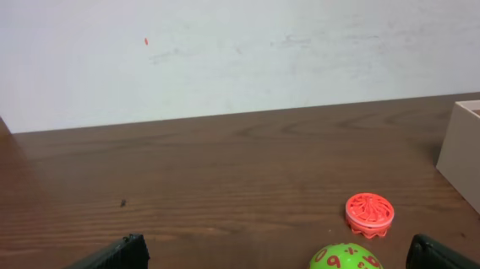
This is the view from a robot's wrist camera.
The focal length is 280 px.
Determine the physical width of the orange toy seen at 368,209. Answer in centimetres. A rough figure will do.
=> About 5 centimetres.
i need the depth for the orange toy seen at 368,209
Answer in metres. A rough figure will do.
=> About 0.30 metres.
